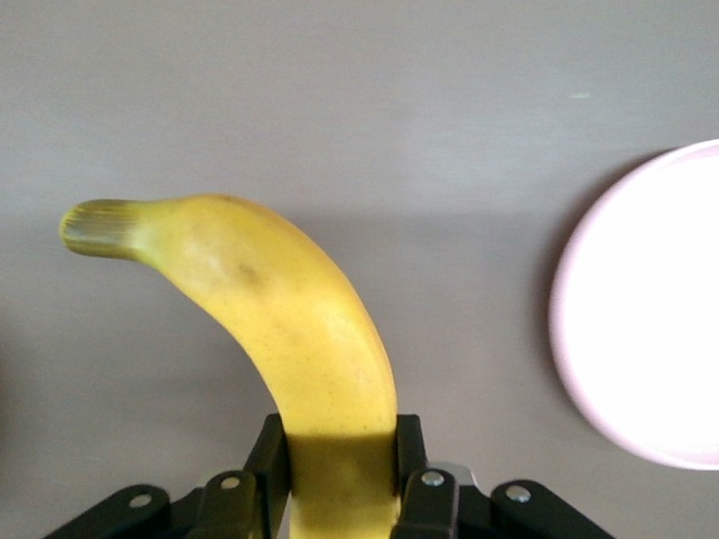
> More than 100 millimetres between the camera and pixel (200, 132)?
yes
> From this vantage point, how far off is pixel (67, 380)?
329 millimetres
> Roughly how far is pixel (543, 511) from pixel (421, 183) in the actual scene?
220 millimetres
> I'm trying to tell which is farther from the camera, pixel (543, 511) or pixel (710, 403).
pixel (710, 403)
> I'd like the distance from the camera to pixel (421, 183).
295 millimetres
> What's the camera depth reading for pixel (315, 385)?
137 millimetres
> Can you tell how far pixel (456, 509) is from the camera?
107 millimetres
